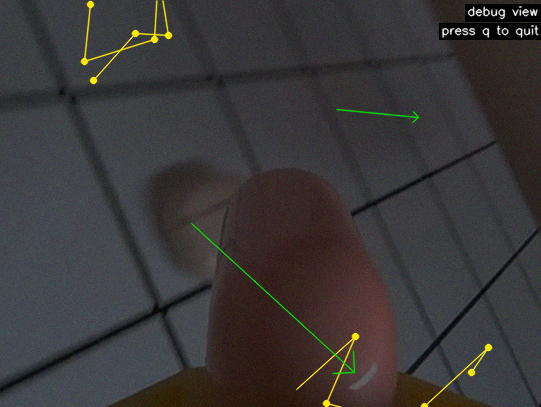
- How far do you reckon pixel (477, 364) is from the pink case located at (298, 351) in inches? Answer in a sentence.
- Measured in 3D, the distance from pixel (477, 364) to the pink case located at (298, 351) is 16.7 inches.
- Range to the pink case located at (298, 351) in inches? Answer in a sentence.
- The depth of the pink case located at (298, 351) is 2.6 inches.
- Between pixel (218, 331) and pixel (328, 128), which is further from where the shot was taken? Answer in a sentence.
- Depth comparison of pixel (328, 128) and pixel (218, 331): the farther is pixel (328, 128).
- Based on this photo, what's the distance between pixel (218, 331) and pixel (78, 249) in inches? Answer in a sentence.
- The 3D distance between pixel (218, 331) and pixel (78, 249) comes to 7.7 inches.
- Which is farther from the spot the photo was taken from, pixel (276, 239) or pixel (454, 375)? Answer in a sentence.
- As for pixel (276, 239) and pixel (454, 375), the farther away is pixel (454, 375).
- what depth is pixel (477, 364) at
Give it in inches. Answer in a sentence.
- The range from the camera to pixel (477, 364) is 17.8 inches.
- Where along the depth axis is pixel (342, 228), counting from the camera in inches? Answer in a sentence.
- The depth of pixel (342, 228) is 3.3 inches.
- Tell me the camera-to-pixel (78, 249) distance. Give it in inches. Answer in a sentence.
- The camera sees pixel (78, 249) at a depth of 9.9 inches.
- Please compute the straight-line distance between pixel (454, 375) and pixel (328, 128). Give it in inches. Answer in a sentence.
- The direct distance between pixel (454, 375) and pixel (328, 128) works out to 7.2 inches.
